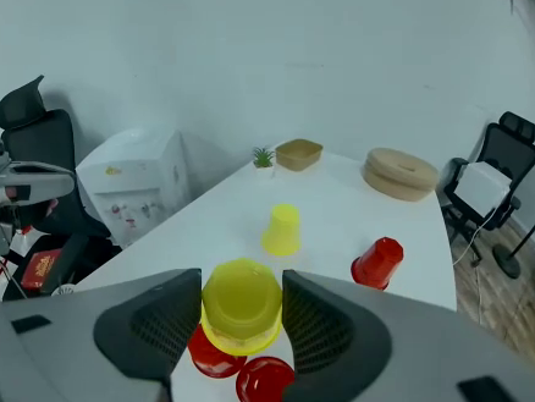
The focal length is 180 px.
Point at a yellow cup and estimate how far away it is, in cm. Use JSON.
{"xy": [282, 235], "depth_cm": 30.2}
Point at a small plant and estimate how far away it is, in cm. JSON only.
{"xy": [263, 157], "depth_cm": 50.9}
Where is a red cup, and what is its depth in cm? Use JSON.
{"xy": [374, 268], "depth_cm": 23.4}
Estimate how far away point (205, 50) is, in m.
0.586
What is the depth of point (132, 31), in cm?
50.5
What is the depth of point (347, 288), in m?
0.074
